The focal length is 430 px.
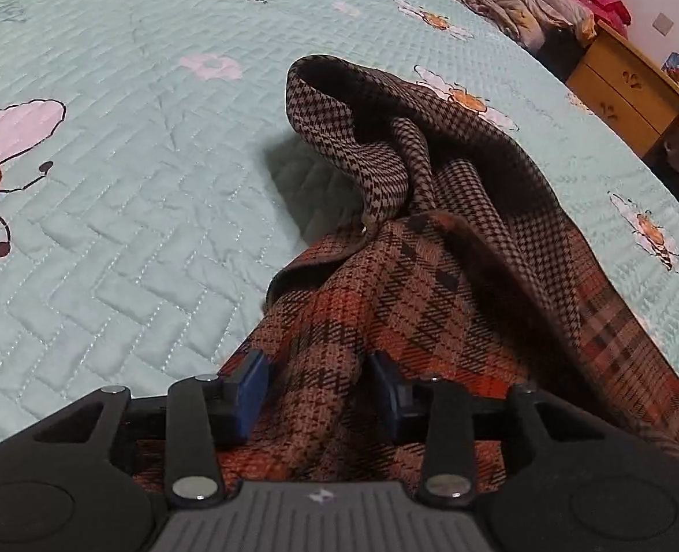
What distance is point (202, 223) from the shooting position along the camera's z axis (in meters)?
0.20

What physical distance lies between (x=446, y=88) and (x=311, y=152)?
0.29 meters

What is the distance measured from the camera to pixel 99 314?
0.509ft

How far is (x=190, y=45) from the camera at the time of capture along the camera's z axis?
1.040 feet

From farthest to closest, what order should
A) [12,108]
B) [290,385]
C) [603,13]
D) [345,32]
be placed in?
[603,13]
[345,32]
[12,108]
[290,385]

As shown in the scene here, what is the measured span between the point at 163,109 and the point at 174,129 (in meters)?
0.02

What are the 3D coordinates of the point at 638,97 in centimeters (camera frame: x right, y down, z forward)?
(104.9, -60.2, 113.2)

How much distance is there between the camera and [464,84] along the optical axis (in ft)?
1.71

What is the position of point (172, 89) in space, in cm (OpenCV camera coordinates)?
(-11.6, -13.1, 26.6)

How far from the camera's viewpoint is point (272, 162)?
10.06 inches

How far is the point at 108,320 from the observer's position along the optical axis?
156 millimetres

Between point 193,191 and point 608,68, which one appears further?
point 608,68

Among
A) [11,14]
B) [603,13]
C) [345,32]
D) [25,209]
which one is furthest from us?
[603,13]

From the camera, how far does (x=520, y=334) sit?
20.0 cm

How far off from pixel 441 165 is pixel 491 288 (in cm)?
10.0

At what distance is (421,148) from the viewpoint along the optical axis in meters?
0.24

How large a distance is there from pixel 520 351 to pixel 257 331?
0.410ft

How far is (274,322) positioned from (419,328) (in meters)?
0.06

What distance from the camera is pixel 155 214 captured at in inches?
7.74

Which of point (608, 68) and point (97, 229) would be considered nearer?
point (97, 229)

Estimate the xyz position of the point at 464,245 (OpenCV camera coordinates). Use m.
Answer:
(0.063, -0.015, 0.210)

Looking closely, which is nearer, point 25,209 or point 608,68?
point 25,209

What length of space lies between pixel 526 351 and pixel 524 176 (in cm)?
12.3
